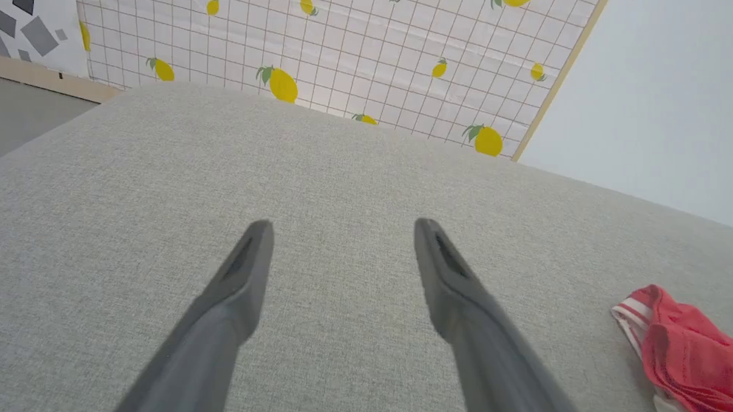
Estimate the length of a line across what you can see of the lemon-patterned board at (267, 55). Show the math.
Actual span ≈ 125.3 cm
Edges: (90, 55), (570, 55)
Apparent span = 570 - 90 = 480 px
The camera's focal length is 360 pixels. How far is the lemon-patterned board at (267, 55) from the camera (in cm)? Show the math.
Distance = focal length · actual span / apparent span = 360 · 125.3 / 480 = 94.0 cm
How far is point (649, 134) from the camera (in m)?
1.089
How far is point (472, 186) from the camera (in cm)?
39.0
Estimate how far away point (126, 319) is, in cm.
20.0
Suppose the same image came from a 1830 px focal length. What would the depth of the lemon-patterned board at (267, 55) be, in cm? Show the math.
Distance = focal length · actual span / apparent span = 1830 · 125.3 / 480 = 477.7 cm
